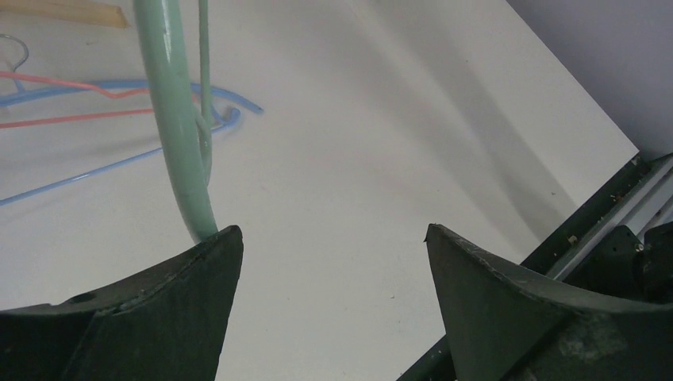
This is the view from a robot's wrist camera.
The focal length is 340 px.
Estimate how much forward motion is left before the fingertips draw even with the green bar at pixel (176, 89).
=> 5 mm
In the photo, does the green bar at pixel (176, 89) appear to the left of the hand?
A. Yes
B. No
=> A. Yes
